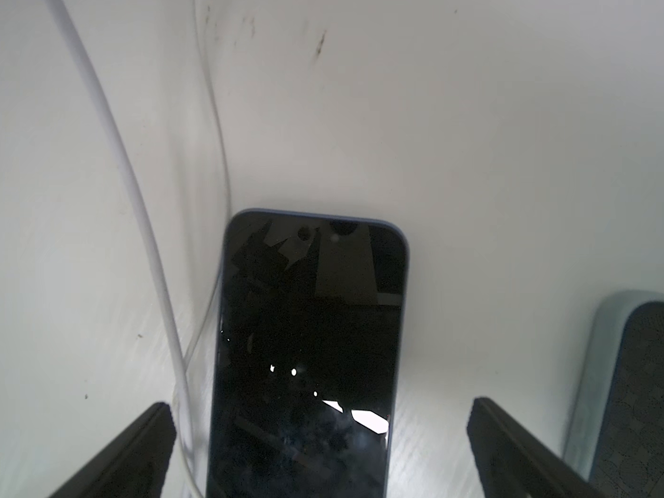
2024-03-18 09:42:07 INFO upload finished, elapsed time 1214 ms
<question>If I'm looking through this camera, how far away is the spot at pixel <574, 370> (inches)?</question>
<answer>5.2</answer>
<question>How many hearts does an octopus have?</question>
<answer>Three</answer>
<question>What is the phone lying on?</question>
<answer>The phone is lying on a white surface.</answer>
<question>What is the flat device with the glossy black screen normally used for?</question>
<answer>Making calls and sending messages</answer>
<question>The spot at pixel <156, 445> — depth (inches)?</question>
<answer>3.4</answer>
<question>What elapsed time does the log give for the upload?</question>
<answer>1214 ms</answer>
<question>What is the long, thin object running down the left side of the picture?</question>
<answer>It is a white cable.</answer>
<question>For this image, is the spot at pixel <548, 169> less than 10 in away from the camera?</question>
<answer>Yes.</answer>
